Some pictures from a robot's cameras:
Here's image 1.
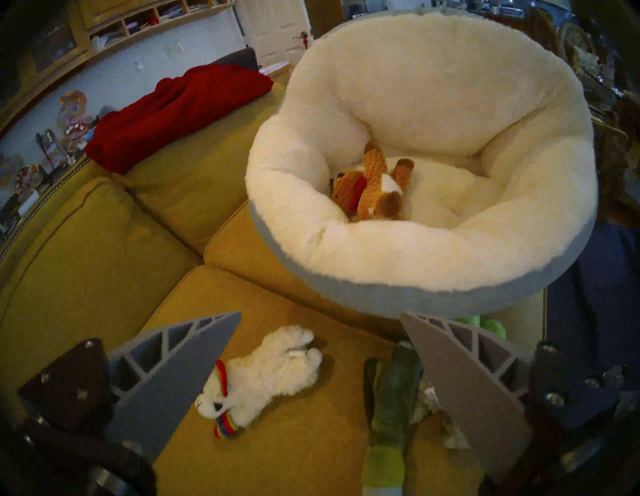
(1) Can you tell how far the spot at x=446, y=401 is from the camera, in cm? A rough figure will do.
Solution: approx. 7 cm
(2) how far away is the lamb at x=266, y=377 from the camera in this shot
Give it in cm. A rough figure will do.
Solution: approx. 28 cm
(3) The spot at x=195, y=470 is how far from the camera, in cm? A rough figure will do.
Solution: approx. 25 cm
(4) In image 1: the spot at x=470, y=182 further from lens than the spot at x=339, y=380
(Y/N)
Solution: Y
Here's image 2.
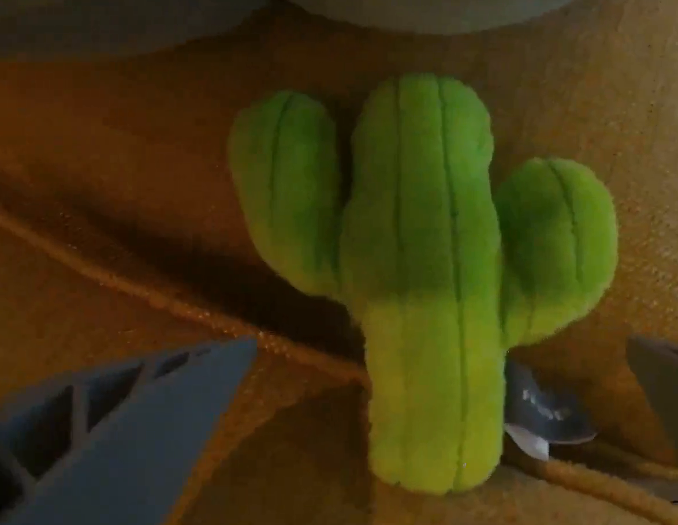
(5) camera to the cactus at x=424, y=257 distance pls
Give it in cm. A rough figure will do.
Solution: approx. 13 cm
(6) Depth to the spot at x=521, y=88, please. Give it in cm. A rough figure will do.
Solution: approx. 17 cm
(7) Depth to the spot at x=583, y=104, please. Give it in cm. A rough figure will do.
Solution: approx. 17 cm
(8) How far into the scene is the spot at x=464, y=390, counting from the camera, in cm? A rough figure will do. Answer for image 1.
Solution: approx. 7 cm
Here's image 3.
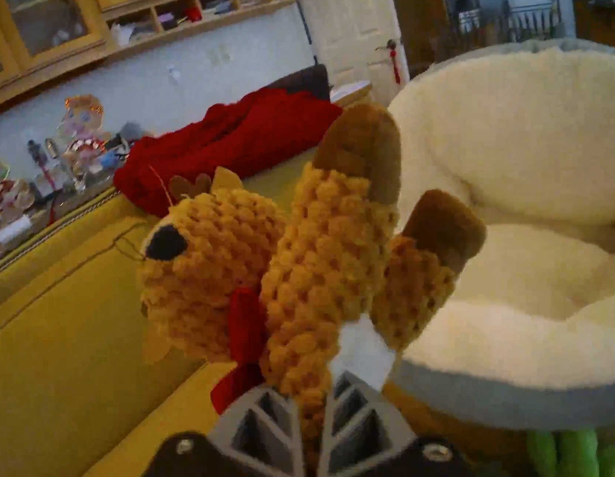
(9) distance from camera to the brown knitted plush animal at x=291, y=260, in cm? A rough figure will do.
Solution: approx. 11 cm
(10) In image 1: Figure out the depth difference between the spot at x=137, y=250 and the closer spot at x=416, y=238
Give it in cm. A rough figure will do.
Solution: approx. 27 cm
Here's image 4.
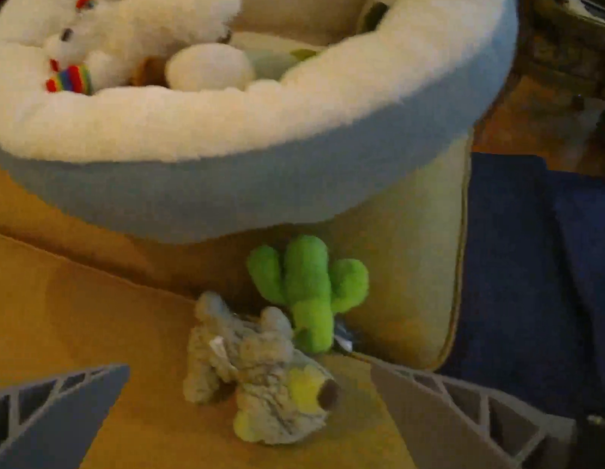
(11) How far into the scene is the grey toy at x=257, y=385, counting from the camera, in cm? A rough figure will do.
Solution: approx. 22 cm
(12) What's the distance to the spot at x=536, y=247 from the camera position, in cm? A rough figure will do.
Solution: approx. 118 cm
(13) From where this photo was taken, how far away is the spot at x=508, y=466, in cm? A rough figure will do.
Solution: approx. 6 cm
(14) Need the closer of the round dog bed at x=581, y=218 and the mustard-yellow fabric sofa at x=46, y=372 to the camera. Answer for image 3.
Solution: the round dog bed
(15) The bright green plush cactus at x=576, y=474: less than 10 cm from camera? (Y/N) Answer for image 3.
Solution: N
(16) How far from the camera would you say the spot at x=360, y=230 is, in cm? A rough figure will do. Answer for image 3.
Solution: approx. 11 cm
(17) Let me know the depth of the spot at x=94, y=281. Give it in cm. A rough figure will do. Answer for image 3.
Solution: approx. 58 cm
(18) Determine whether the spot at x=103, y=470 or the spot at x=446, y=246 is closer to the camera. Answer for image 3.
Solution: the spot at x=446, y=246
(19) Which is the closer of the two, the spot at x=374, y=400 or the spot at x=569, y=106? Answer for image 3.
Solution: the spot at x=374, y=400
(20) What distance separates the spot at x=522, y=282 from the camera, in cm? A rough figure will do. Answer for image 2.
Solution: approx. 13 cm
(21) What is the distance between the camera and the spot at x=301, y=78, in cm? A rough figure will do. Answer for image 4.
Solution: approx. 21 cm
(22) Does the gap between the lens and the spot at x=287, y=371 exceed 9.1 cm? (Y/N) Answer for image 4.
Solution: Y
